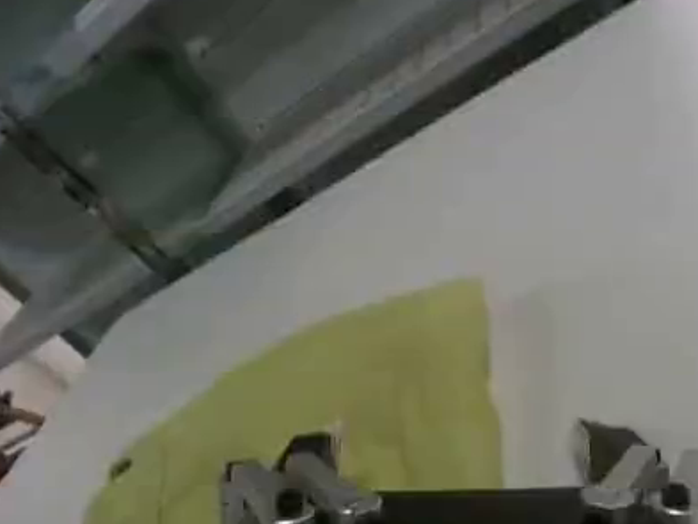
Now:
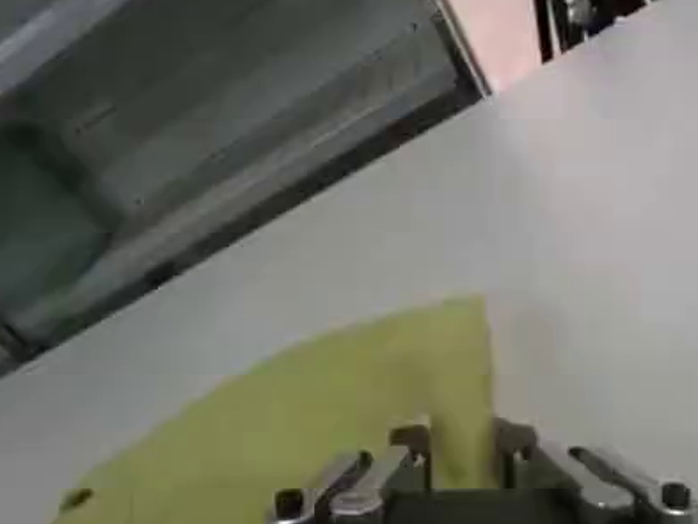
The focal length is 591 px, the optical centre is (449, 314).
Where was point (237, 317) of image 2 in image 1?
[444, 204]
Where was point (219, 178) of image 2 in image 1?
[347, 95]
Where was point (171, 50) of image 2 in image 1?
out of view
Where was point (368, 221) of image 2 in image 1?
[597, 92]
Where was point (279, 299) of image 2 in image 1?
[499, 181]
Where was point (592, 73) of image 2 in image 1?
out of view
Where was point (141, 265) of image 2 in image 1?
[272, 186]
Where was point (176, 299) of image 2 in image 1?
[352, 197]
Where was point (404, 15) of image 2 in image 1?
out of view
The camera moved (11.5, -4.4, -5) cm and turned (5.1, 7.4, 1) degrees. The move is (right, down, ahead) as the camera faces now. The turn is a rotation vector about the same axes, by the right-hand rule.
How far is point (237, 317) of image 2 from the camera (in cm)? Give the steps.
In image 1: (444, 204)
Lens distortion: small
Corrected for the turn = (444, 204) rotated by (-5.1, -7.4, -1) degrees = (366, 258)
Shift in x = 366 - 237 = 129 px
Pixels from centre = 366 - 449 = -83 px
Depth = (focal length * move right - pixels from centre * move ahead) / shift = (591 * 11.5 - (-83) * (-5)) / 129 = (6796.5 - 415) / 129 = 6381.5 / 129 = 49.5 cm
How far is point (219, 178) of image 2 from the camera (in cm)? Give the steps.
In image 1: (347, 95)
Lens distortion: small
Corrected for the turn = (347, 95) rotated by (-5.1, -7.4, -1) degrees = (267, 150)
Shift in x = 267 - 219 = 48 px
Pixels from centre = 267 - 449 = -182 px
Depth = (focal length * move right - pixels from centre * move ahead) / shift = (591 * 11.5 - (-182) * (-5)) / 48 = (6796.5 - 910) / 48 = 5886.5 / 48 = 122.6 cm
